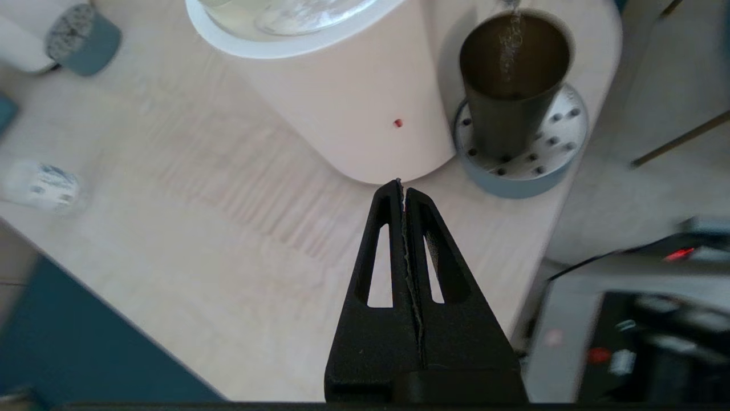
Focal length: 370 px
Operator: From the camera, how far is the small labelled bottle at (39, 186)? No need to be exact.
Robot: It's about 21 inches away.
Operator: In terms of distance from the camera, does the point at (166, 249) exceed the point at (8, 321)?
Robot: no
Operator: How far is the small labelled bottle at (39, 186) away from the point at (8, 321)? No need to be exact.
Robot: Around 29 inches.
